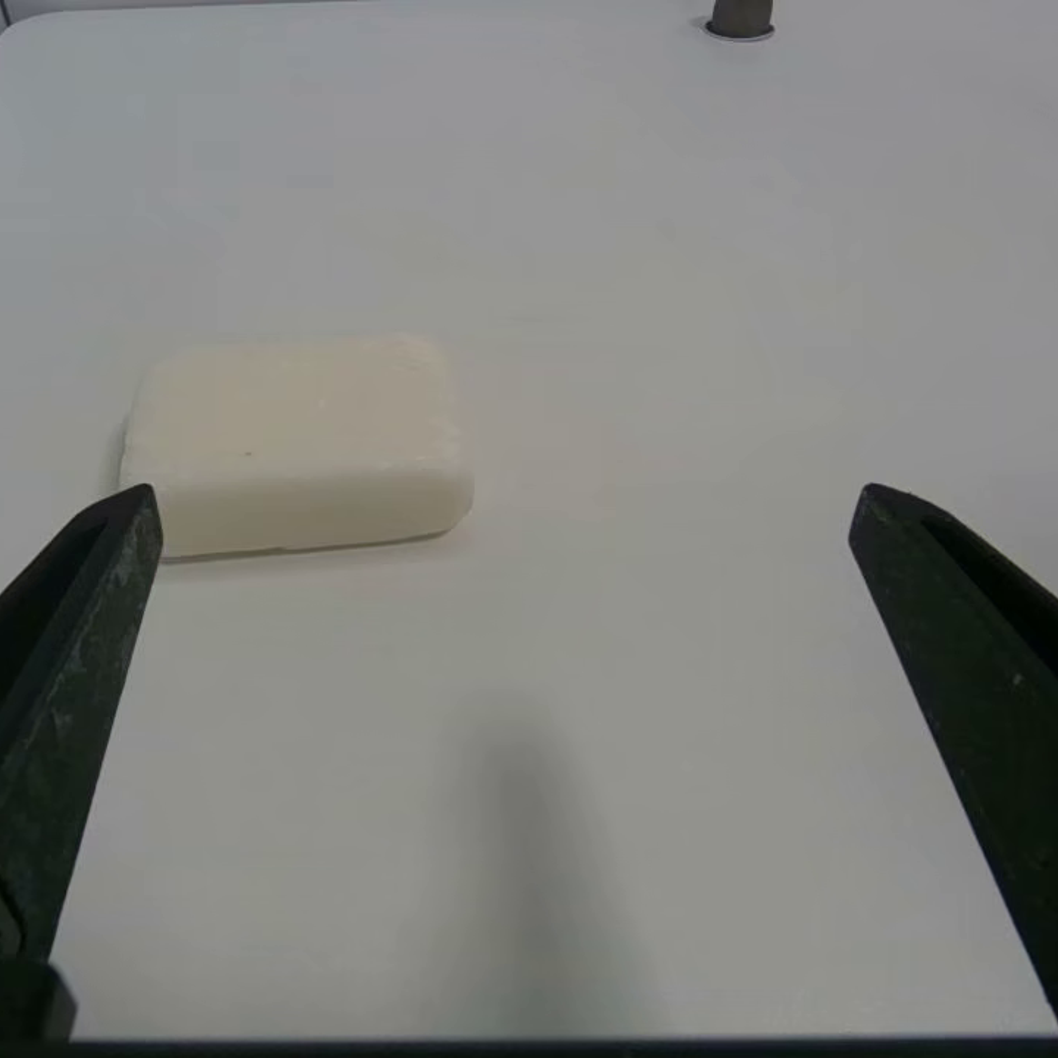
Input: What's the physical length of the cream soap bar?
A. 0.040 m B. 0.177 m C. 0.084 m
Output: C. 0.084 m
